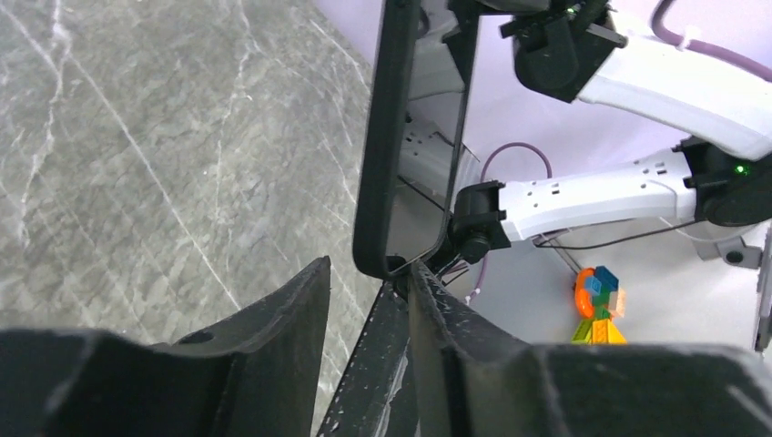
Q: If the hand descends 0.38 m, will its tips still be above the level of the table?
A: no
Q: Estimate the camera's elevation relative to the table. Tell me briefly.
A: It's 0.39 m up.
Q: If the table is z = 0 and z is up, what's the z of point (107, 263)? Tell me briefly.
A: It's 0.00 m up.
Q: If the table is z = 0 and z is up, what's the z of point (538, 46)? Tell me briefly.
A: It's 0.31 m up.
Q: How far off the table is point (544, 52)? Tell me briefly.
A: Its height is 0.31 m.
